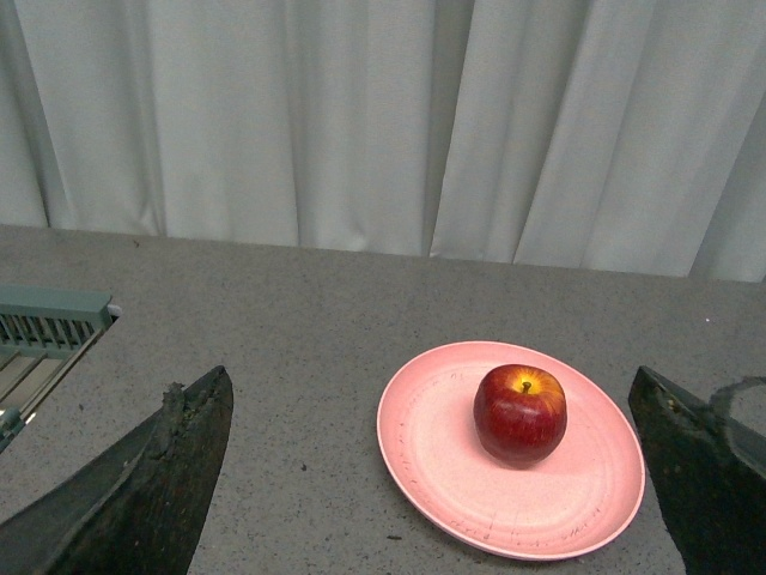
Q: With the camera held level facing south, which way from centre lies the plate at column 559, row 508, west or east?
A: west
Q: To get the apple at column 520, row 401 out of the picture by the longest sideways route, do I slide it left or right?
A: left
